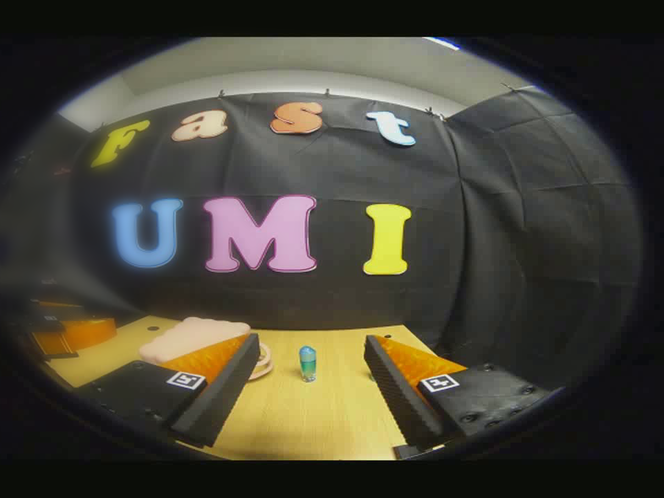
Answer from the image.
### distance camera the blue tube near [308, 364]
38 centimetres

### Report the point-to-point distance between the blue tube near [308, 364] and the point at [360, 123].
88 centimetres

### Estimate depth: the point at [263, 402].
32 centimetres

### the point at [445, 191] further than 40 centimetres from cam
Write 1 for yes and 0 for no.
1

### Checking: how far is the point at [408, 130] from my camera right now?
67 centimetres

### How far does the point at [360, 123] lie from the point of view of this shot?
64 centimetres

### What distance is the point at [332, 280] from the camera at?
68 centimetres

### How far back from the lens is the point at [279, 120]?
58 centimetres

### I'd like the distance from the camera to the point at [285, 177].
61 centimetres

